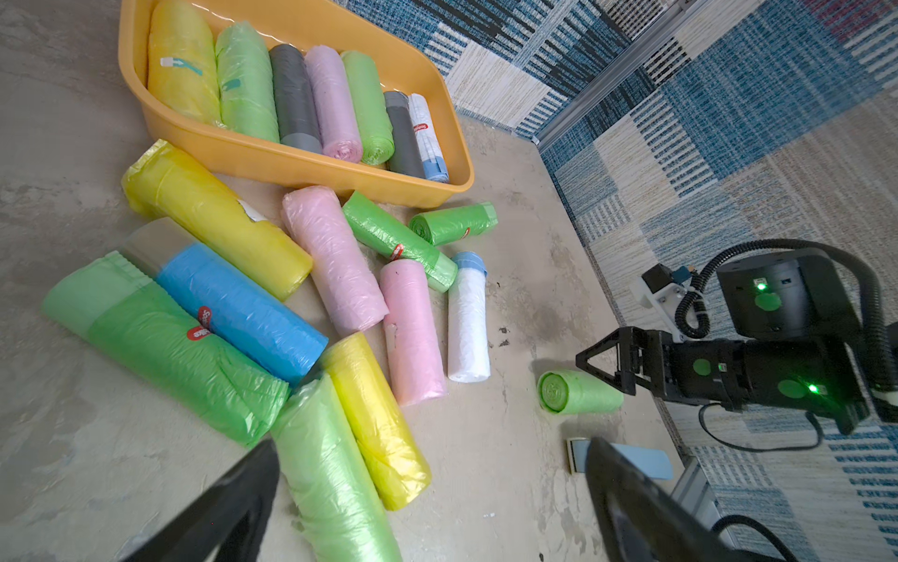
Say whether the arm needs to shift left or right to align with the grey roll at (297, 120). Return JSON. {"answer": "left"}
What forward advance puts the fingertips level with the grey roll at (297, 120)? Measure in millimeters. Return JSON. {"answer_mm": 281}
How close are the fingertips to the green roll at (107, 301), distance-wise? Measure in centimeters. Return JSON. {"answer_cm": 21.6}
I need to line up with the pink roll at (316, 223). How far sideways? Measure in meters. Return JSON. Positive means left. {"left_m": 0.107}
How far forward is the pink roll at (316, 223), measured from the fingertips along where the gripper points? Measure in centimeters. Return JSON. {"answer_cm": 21.2}
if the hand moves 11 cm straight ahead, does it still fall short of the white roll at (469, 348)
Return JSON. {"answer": true}
